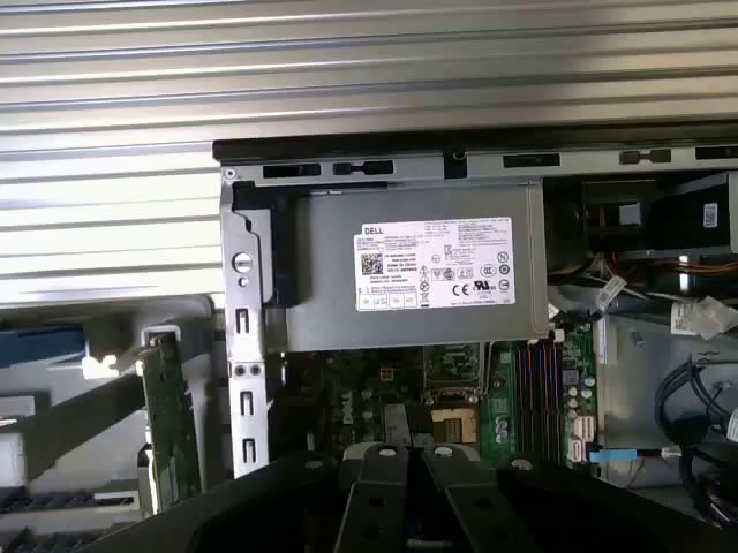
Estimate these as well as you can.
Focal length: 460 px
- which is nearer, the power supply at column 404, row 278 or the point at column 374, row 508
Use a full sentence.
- For the power supply at column 404, row 278 versus the point at column 374, row 508, closer to the camera is the point at column 374, row 508.
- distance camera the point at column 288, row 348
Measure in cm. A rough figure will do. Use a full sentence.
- The point at column 288, row 348 lies at roughly 22 centimeters from the camera.
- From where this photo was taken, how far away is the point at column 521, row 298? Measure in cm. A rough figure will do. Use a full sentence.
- The distance from the camera to the point at column 521, row 298 is 22 centimeters.
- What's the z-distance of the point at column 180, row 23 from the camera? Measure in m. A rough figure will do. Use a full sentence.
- Looking through the camera, the point at column 180, row 23 is about 0.37 meters away.
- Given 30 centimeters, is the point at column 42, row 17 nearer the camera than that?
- No
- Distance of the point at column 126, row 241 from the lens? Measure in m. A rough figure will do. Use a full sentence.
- In camera coordinates, the point at column 126, row 241 has a depth of 0.38 meters.
